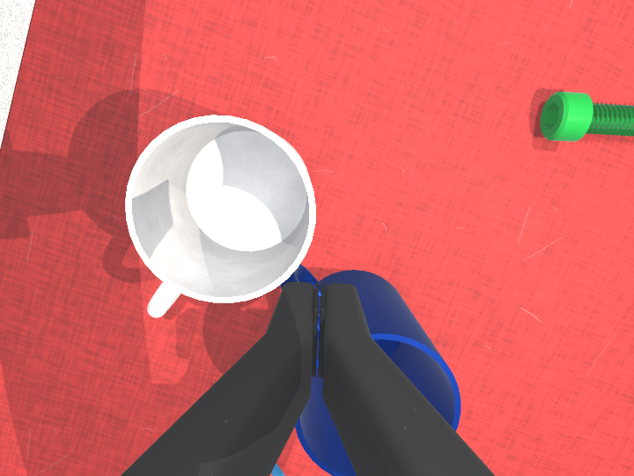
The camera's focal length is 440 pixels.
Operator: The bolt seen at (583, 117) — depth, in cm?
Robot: ~27.5 centimeters
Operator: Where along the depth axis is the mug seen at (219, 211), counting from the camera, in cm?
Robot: ~30.6 centimeters
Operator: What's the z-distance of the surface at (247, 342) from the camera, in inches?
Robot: ~13.0 inches
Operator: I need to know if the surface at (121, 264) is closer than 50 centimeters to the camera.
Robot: yes
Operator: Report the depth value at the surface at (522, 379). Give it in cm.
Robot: ~34.4 centimeters
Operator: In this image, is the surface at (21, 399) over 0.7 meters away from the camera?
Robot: no
